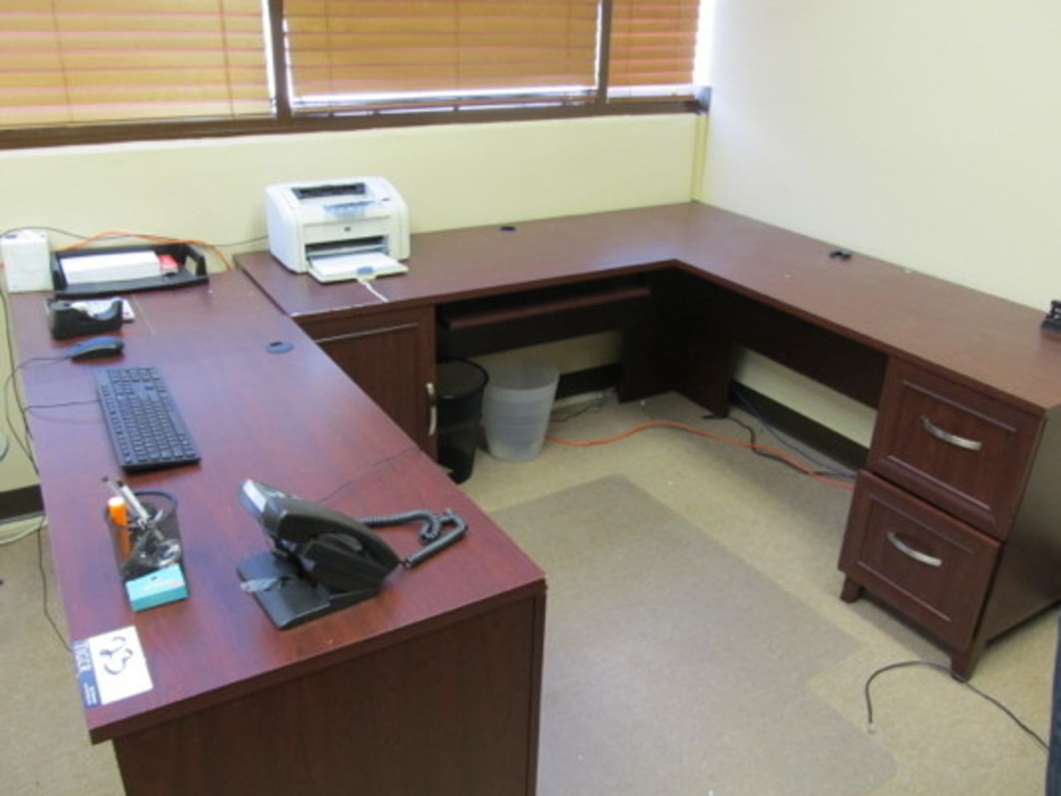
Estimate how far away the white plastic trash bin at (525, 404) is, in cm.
308.6
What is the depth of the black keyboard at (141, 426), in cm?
165.7
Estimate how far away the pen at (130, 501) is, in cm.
132.9
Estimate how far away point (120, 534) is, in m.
1.28
